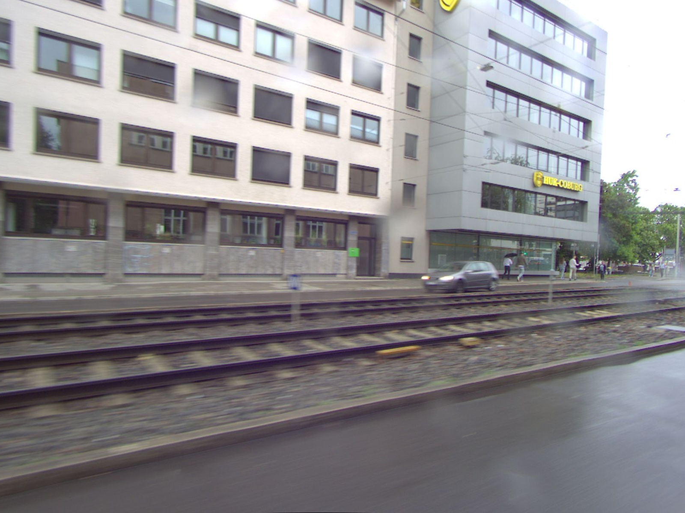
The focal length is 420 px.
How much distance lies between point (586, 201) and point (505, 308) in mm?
26662

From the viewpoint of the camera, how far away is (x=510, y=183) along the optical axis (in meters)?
28.6

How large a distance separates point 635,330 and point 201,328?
8.87m

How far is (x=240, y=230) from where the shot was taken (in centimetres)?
2470

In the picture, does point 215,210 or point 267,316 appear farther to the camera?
point 215,210

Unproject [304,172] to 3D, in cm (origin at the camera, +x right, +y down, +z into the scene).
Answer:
(-245, -516, 2684)

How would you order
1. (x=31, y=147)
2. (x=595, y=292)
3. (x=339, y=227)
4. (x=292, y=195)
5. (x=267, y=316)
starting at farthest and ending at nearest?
(x=339, y=227) > (x=292, y=195) > (x=595, y=292) > (x=31, y=147) > (x=267, y=316)

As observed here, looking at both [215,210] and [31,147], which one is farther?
[215,210]

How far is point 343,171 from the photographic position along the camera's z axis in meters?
24.2

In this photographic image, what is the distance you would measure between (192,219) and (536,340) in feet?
55.2

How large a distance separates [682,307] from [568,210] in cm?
2364

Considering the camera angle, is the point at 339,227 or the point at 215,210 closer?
the point at 215,210

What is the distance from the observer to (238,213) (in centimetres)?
2481

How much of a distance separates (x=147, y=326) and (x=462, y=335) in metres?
5.73

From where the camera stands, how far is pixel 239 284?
1801 cm

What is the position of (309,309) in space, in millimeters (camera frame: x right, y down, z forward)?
(-798, 1201, 9936)

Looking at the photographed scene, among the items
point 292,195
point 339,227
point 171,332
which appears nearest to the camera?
point 171,332

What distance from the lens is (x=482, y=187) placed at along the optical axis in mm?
30903

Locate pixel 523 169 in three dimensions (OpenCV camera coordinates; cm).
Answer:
(1225, -565, 2936)

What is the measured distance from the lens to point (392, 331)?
8471 mm

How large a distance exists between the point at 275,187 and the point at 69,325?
1569 centimetres

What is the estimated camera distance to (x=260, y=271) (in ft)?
70.7

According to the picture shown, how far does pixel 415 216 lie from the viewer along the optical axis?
27.7 m
